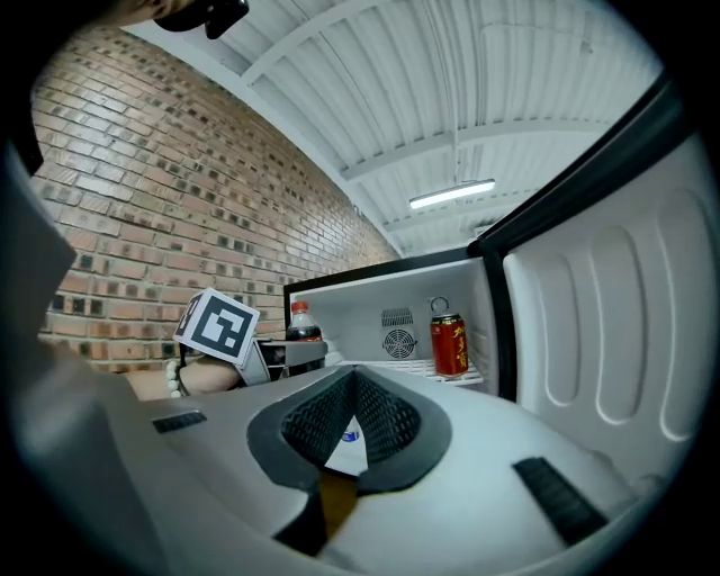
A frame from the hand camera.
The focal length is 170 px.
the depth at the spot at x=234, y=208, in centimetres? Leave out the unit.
62.2
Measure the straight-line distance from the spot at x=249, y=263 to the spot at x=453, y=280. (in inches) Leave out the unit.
30.8
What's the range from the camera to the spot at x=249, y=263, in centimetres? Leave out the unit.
68.0
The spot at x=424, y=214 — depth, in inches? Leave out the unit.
111.6
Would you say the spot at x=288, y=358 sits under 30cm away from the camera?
yes
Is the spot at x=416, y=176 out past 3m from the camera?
no
